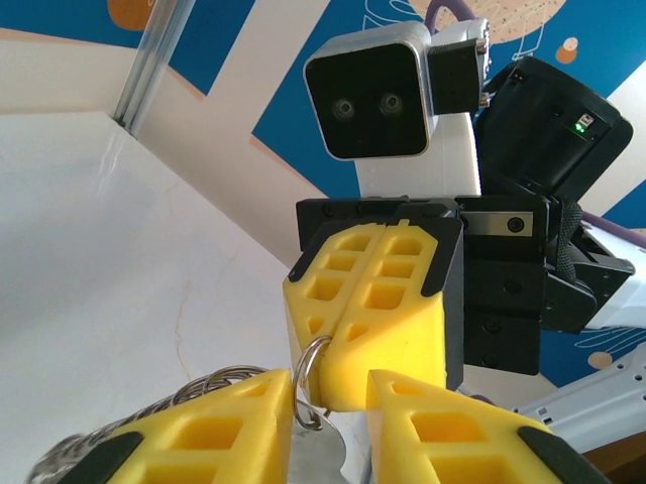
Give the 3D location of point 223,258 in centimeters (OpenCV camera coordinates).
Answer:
(-15.9, 2.8, 63.3)

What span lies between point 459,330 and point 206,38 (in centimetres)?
74.3

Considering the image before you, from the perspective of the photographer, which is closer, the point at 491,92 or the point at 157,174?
the point at 491,92

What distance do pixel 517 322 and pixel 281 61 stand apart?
647 millimetres

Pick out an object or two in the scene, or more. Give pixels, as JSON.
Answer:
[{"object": "keyring", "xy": [304, 373]}]

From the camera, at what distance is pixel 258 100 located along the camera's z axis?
714mm

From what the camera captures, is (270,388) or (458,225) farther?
(458,225)

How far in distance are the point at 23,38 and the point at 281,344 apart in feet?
1.79

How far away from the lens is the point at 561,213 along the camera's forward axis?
0.720ft

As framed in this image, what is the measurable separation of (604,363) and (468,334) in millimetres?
688

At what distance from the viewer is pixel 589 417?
0.38 m

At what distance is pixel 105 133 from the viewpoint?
0.69 m

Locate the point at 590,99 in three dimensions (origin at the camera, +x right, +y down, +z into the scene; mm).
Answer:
(132, -70, 194)

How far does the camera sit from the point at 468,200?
15.8 centimetres

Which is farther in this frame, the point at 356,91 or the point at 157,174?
the point at 157,174

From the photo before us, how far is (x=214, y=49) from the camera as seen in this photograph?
710mm

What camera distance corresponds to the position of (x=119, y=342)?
1.395ft

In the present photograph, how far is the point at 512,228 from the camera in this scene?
0.15 metres
